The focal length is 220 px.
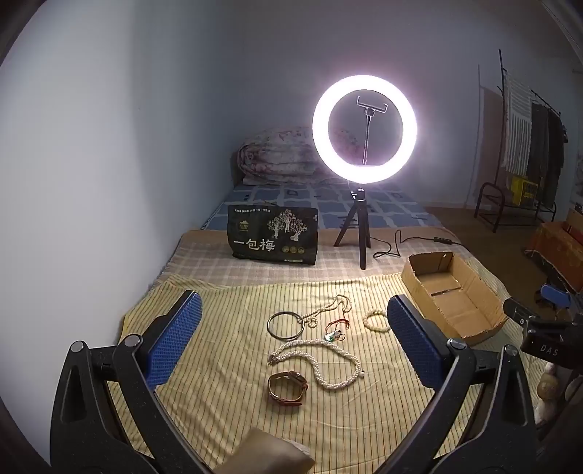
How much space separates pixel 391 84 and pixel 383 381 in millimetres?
584

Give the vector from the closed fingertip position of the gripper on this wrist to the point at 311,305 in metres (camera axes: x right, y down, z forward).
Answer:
(0.041, 0.121, 0.317)

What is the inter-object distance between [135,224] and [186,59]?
23.17 inches

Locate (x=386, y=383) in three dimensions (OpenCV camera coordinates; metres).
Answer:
(0.151, 0.245, 0.273)

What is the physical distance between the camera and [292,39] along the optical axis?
1242 mm

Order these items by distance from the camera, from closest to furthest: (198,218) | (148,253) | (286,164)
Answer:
(148,253)
(198,218)
(286,164)

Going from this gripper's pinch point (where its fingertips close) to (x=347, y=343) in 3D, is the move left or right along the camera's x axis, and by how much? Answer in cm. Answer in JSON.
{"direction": "right", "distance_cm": 9.9}

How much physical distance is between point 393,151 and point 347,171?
128mm

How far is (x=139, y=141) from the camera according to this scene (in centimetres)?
41.8

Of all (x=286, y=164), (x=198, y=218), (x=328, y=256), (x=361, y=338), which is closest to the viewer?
(x=361, y=338)

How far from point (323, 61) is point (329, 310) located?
5.552 ft

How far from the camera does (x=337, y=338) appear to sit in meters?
0.367

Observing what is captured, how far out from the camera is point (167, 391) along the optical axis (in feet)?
0.819

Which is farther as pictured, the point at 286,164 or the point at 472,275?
the point at 286,164

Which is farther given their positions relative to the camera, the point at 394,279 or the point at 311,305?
the point at 394,279

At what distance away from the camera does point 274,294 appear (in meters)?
0.476

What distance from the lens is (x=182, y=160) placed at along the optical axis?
2.166ft

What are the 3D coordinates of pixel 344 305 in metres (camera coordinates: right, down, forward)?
(0.108, 0.156, 0.436)

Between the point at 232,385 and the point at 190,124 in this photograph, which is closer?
the point at 232,385

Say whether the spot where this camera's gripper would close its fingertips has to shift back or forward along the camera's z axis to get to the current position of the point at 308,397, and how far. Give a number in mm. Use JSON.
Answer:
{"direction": "forward", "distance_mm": 138}

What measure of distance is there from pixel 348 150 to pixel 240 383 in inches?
20.68

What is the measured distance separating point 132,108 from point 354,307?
66.7cm

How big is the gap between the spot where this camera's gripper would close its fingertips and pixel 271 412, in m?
0.258

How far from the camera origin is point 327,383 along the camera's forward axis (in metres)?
0.284

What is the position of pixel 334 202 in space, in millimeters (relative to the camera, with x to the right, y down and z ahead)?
(200, -125, 1031)

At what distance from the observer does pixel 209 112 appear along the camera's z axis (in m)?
0.839

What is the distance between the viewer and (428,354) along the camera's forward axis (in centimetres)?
6.4
